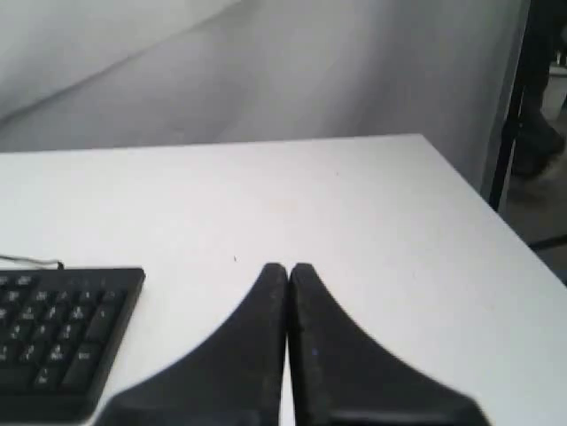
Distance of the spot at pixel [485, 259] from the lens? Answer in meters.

roughly 0.438 meters

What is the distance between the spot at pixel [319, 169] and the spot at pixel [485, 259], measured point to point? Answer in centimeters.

roughly 25.1 centimeters

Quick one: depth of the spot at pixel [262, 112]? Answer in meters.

roughly 0.908 meters

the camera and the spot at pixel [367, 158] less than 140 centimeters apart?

yes

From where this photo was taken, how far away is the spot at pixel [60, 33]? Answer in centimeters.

roughly 77.9 centimeters

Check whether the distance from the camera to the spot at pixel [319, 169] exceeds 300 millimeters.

yes

